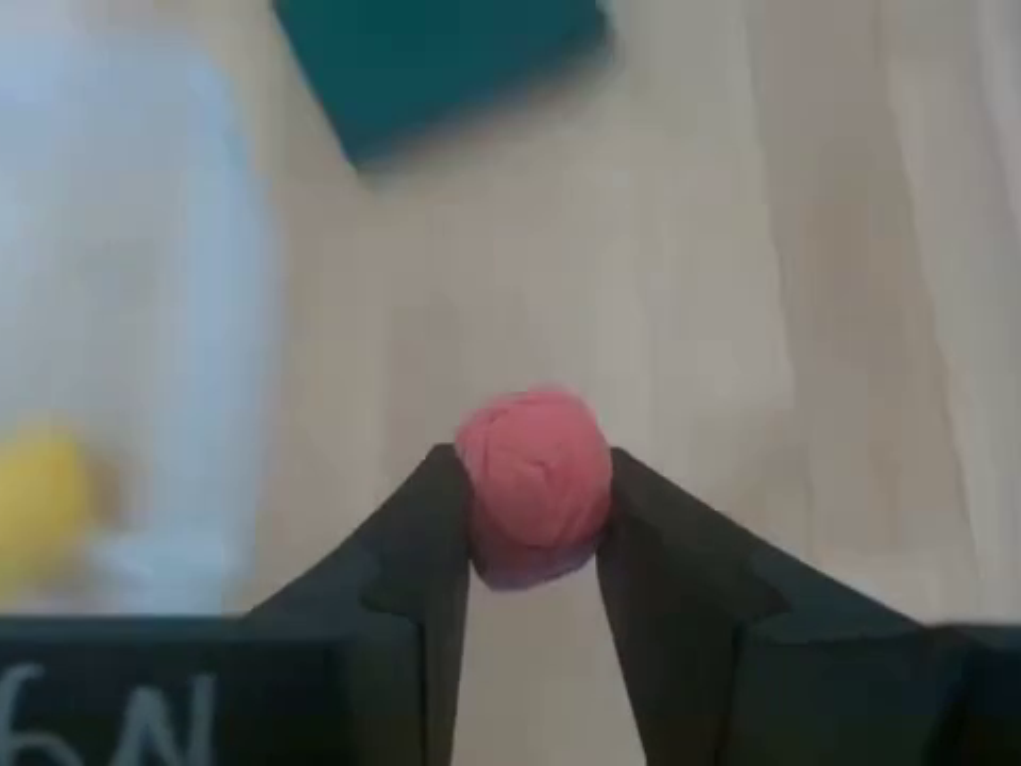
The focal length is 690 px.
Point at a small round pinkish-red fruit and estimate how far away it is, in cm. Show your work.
Location: (534, 473)
Edge pixels: (522, 393), (557, 577)
Apparent size = √((557 − 522)² + (577 − 393)²) = 187 px
Actual size ≈ 2.7 cm
Distance from the camera = focal length × actual size ÷ apparent size = 690 × 2.7 ÷ 187 = 10.0 cm
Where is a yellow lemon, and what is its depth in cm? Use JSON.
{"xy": [20, 507], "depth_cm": 19.7}
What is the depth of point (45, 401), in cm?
25.6
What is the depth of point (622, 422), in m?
0.230
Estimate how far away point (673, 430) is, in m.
0.228
